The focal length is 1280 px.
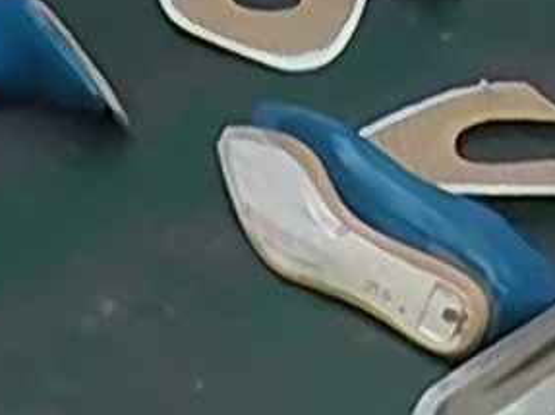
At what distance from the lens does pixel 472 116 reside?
102.2 cm

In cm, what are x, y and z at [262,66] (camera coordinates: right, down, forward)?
(-1.3, -12.3, 112.7)

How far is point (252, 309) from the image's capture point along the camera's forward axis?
2.796 feet

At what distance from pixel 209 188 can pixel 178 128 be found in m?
0.09

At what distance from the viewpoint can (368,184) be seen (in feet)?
2.81

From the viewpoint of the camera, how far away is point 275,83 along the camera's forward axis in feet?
3.59

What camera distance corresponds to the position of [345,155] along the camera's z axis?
2.856 feet

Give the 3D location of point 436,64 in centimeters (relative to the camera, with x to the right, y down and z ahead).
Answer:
(13.8, -12.4, 111.8)

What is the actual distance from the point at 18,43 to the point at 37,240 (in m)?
0.19

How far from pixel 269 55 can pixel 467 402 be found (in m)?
0.54

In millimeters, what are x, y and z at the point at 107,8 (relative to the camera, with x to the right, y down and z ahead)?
(-161, -188, 1231)

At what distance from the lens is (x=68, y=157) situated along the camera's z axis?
1.03 m

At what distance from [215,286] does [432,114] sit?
10.49 inches

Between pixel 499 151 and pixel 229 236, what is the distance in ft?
0.73

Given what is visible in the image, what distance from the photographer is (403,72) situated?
1.11m

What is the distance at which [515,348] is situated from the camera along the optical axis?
0.71m

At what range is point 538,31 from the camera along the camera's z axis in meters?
1.13

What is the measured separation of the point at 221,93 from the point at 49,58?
0.14 meters
